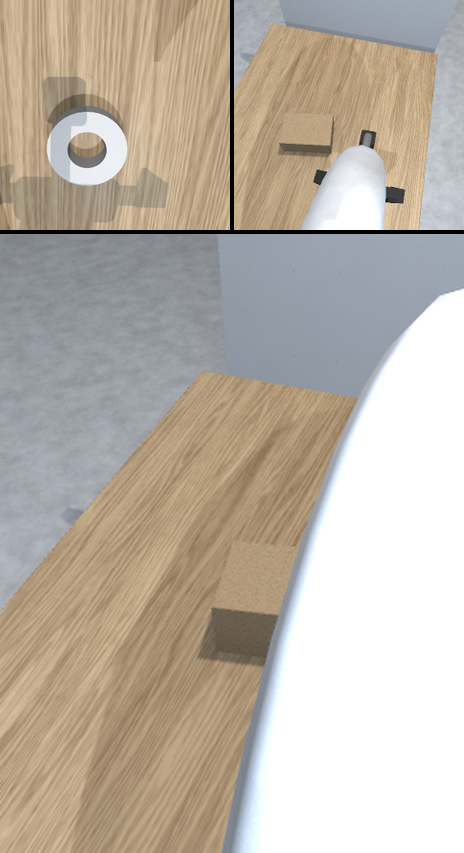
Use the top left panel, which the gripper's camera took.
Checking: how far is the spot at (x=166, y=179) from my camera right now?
23.2 cm
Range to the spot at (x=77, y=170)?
20.0 cm
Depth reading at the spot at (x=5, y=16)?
17.8 cm
